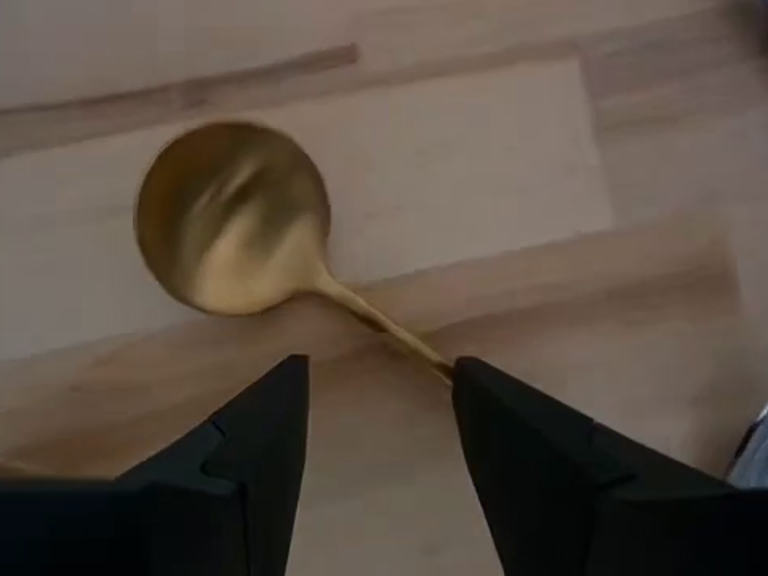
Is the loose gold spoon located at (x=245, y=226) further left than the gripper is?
yes
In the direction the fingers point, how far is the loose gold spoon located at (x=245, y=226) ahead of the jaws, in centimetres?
0.7cm
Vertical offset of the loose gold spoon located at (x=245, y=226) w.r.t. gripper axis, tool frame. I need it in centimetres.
3.2cm up
